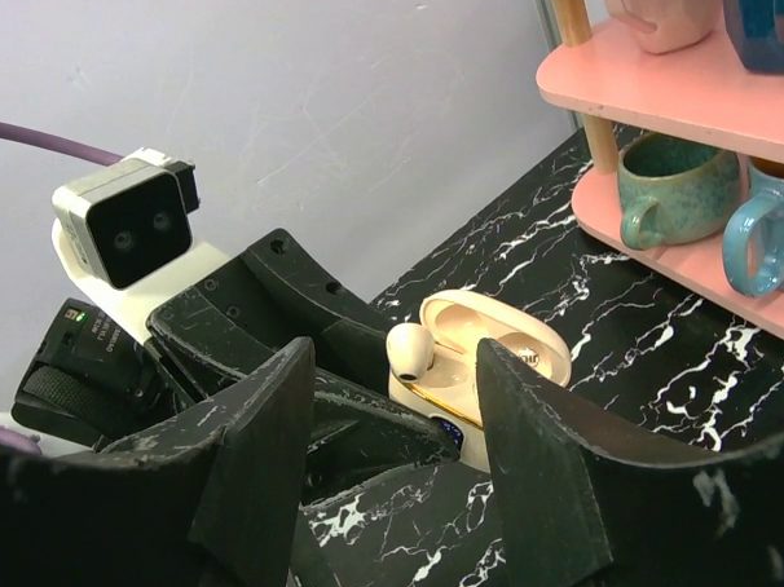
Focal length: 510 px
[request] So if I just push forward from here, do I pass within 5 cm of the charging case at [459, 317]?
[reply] yes
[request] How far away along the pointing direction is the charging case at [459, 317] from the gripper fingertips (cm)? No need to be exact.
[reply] Still 2 cm.
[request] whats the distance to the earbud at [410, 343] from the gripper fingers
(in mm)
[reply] 11 mm in a straight line.
